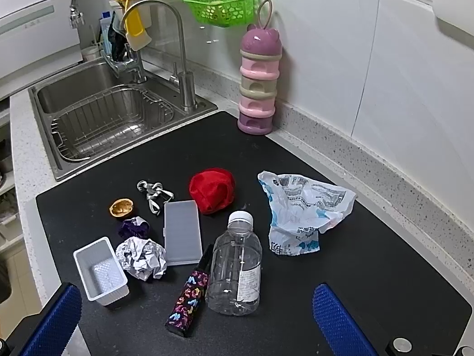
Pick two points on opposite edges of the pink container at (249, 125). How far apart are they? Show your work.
Physical span ≈ 7.3 cm
Opposite edges: (237, 122), (272, 127)
Span in pixels = √((272 - 237)² + (127 - 122)²) = 35 px
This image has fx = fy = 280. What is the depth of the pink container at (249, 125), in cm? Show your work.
Distance from the camera = focal length · physical span / span in pixels = 280 · 7.3 / 35 = 58.4 cm
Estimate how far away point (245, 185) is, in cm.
45.4
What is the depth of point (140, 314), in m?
0.32
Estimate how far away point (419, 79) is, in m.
0.26
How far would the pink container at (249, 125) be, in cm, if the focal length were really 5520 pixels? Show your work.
Distance from the camera = focal length · physical span / span in pixels = 5520 · 7.3 / 35 = 1151.3 cm
